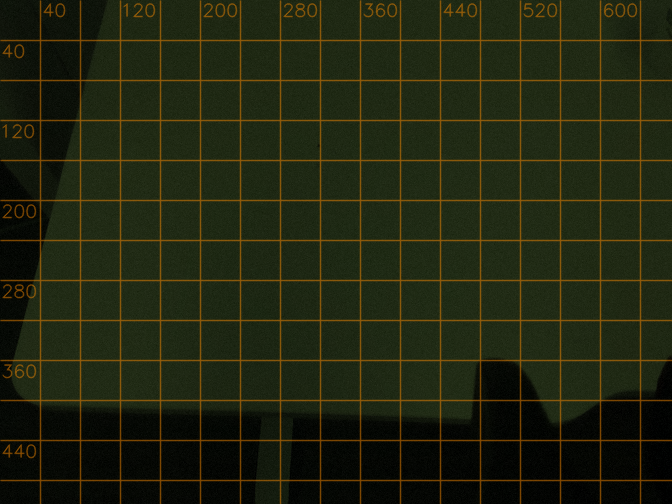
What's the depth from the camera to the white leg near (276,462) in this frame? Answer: 47.5 inches
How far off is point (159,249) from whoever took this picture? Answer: 20.9 inches
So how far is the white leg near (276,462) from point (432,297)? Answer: 31.8 inches
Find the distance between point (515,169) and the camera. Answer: 22.0 inches
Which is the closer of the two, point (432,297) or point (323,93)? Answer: point (432,297)
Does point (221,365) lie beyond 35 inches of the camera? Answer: no
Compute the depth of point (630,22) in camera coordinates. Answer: 24.8 inches
